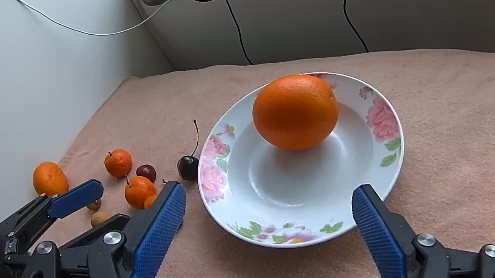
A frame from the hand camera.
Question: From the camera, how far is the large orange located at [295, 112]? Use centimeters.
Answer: Roughly 20.7cm.

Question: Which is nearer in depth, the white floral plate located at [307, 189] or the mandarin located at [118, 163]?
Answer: The white floral plate.

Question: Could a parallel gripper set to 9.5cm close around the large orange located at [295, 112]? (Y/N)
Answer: Y.

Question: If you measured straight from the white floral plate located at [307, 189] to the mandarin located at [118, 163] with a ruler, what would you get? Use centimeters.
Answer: Roughly 24.9cm.

